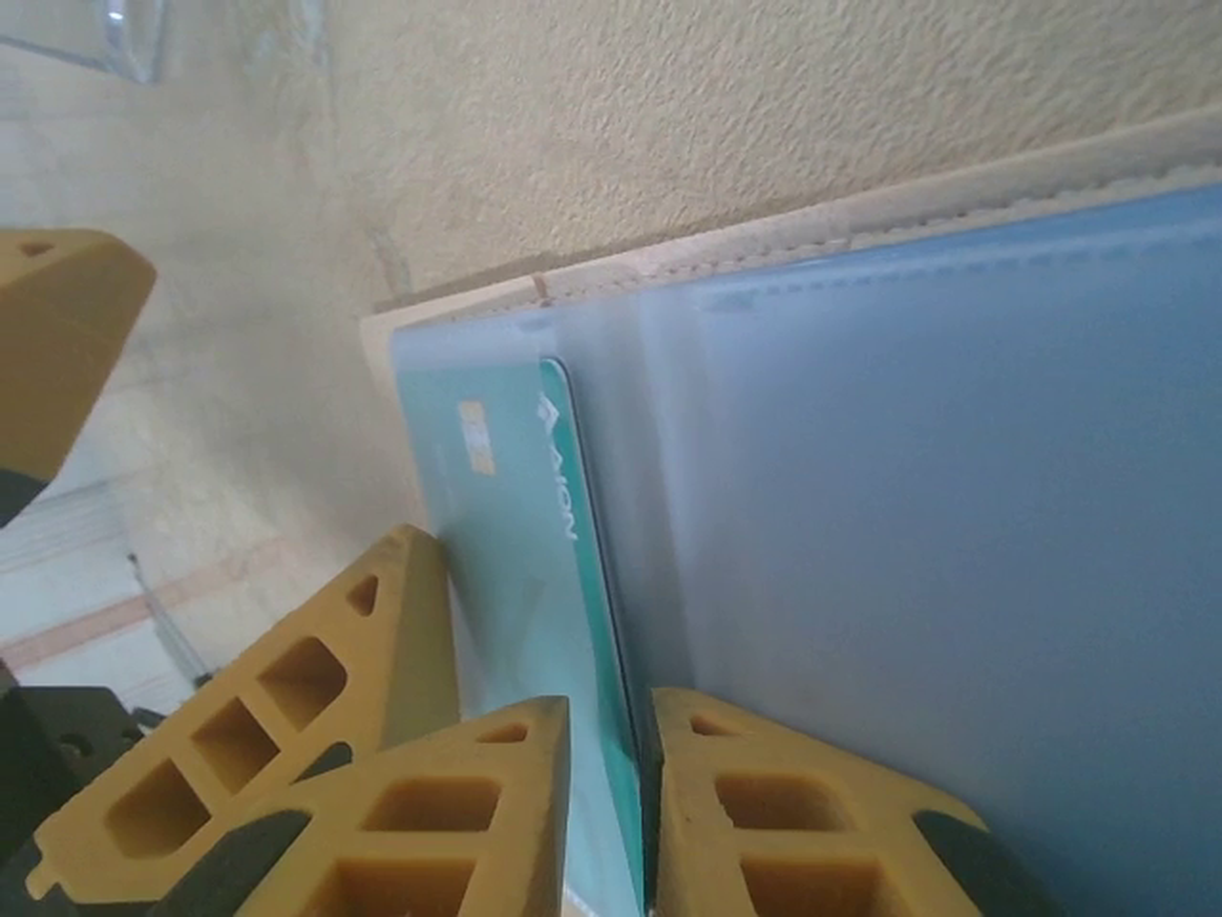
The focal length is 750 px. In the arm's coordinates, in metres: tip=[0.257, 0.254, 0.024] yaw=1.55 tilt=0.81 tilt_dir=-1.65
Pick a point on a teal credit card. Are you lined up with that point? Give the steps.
Teal credit card: at (493, 428)
Spot straight below the gripper: (650, 698)
Gap right in the picture ≈ -0.034 m
Gap up in the picture ≈ 0.028 m
Picture right, in the arm's axes = (cos(yaw), sin(yaw)) = (cos(1.55), sin(1.55)) = (0.021, 1.000)
Picture up, in the arm's axes = (-sin(yaw), cos(yaw)) = (-1.000, 0.021)
Move = gap right × picture right + gap up × picture up = -0.034 × (0.021, 1.000) + 0.028 × (-1.000, 0.021) = (-0.029, -0.033) m
Goal = tip + move = (0.257, 0.254) + (-0.029, -0.033) = (0.228, 0.221) m
Distance to move = √((-0.029)² + (-0.033)²) = 0.044 m
Lined up (within 0.02 m)? 0.044 ≥ 0.02, so no
